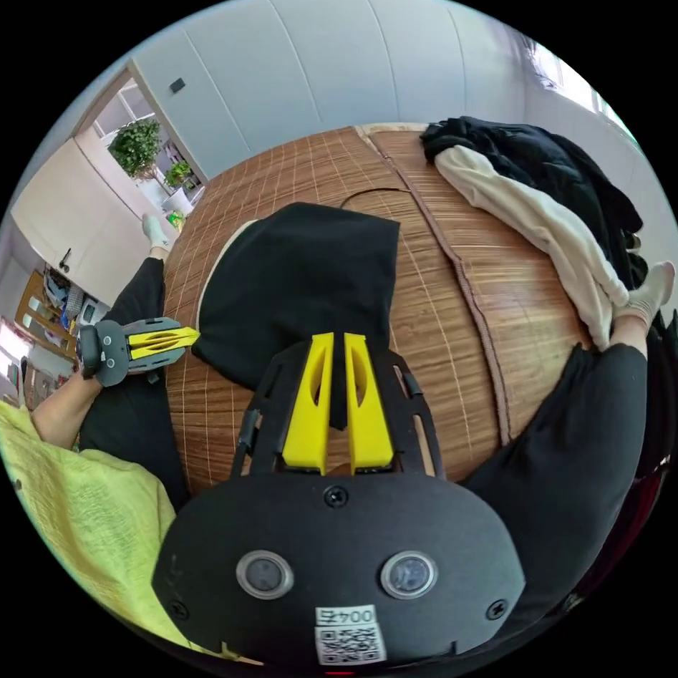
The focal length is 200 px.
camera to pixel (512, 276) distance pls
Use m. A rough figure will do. 0.25 metres.
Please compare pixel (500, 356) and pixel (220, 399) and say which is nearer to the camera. Pixel (500, 356).
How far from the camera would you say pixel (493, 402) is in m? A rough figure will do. 0.20 metres.
